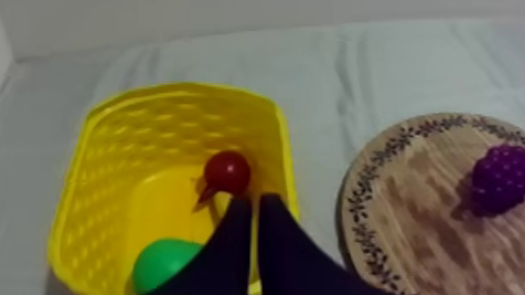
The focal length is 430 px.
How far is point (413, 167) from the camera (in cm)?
43.7
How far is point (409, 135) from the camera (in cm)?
47.0
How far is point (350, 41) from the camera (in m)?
0.635
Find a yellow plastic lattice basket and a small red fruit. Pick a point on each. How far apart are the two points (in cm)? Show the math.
Yellow plastic lattice basket: at (111, 199), depth ~ 39.8 cm
Small red fruit: at (227, 170), depth ~ 41.6 cm
Difference across the image ~ 11.7 cm
Depth difference = 41.6 - 39.8 = 1.8 cm
Distance = sqrt(difference across the image**2 + depth difference**2) = sqrt(11.7**2 + 1.8**2) = 11.8 cm
